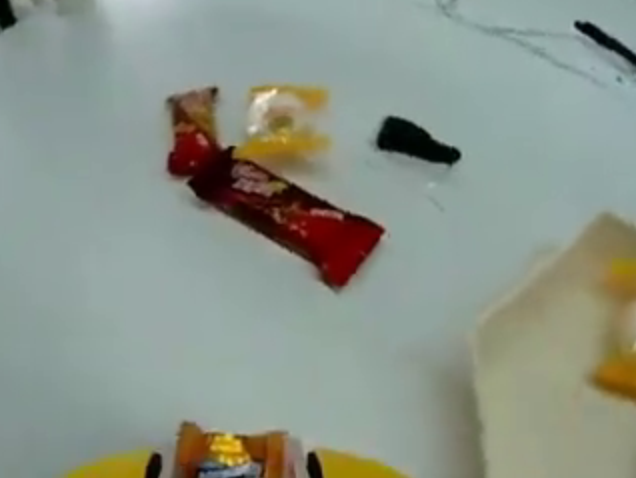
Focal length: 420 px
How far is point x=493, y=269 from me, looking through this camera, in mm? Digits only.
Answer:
201
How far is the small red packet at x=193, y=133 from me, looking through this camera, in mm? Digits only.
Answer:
233
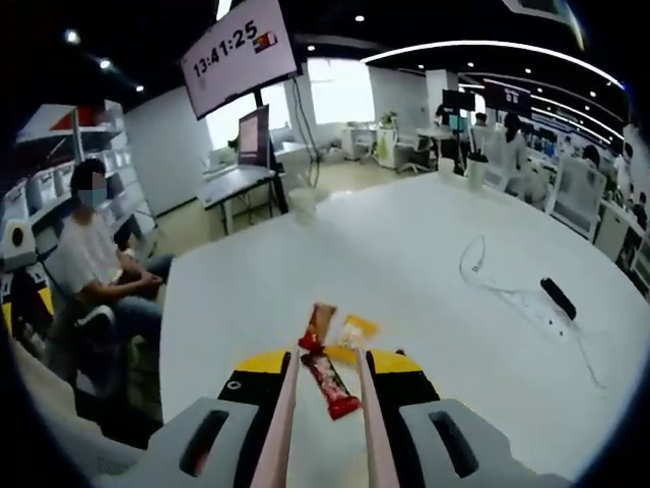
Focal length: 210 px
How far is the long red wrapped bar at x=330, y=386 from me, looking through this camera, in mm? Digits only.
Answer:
217
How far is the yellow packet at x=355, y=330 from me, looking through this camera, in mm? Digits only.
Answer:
276
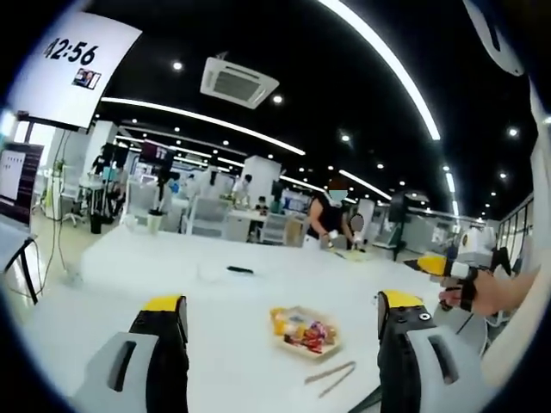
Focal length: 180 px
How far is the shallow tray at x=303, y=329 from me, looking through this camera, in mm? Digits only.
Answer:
400
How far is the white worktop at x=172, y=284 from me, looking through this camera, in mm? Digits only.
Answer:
488
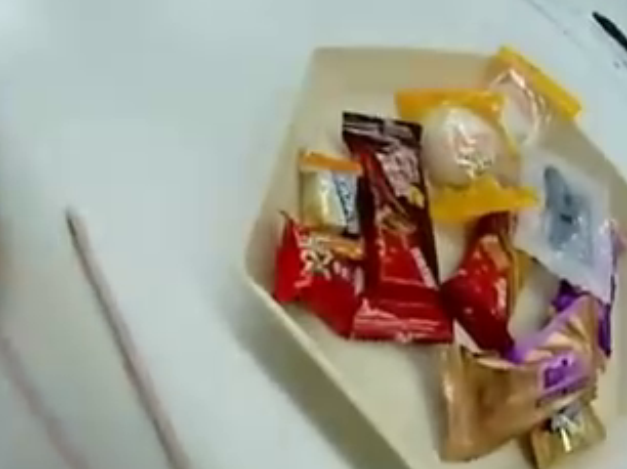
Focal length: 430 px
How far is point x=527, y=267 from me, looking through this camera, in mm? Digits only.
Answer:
166
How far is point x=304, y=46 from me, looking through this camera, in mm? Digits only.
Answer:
235
